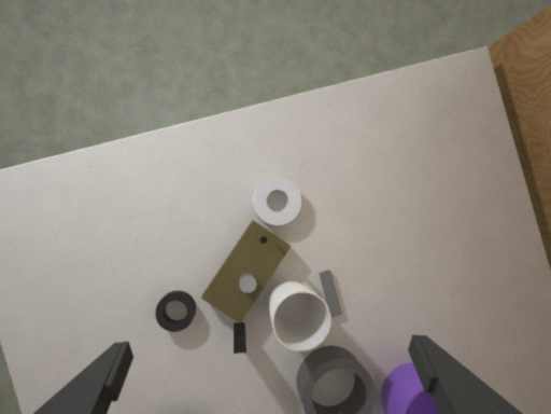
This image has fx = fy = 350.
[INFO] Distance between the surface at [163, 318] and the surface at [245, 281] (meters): 0.127
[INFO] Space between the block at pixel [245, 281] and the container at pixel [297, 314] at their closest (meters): 0.016
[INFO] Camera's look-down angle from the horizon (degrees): 83
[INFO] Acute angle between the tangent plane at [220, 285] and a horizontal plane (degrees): 1
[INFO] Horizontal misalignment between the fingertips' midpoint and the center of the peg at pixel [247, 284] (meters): 0.041
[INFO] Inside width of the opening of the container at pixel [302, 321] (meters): 0.069
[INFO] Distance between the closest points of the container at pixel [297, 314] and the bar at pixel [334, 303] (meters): 0.022
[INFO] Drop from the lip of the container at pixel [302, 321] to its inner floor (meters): 0.089
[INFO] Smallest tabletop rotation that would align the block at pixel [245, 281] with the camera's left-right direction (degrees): 56
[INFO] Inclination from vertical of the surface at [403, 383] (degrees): 4
